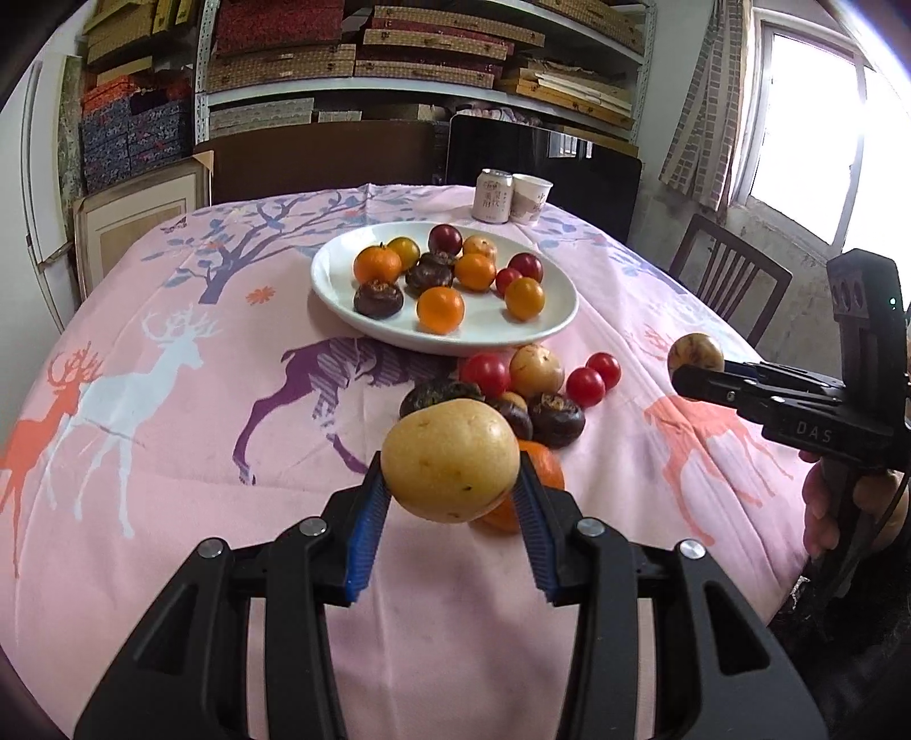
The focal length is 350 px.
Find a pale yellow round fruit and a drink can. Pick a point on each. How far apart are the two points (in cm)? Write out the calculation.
Pale yellow round fruit: pixel (444, 450), depth ~ 9.3 cm
Drink can: pixel (494, 197), depth ~ 53.3 cm
Offset in the image plane ~ 32.8 cm
Depth offset = 53.3 - 9.3 = 44.0 cm
Straight-line distance = sqrt(offset in the image plane**2 + depth offset**2) = sqrt(32.8**2 + 44.0**2) = 54.9 cm
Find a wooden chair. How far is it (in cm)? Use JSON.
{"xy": [729, 279], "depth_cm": 73.5}
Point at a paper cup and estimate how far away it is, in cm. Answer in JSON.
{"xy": [531, 198], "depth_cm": 54.4}
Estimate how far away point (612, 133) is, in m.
1.282
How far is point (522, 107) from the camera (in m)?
1.127
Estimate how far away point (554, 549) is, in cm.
6.9
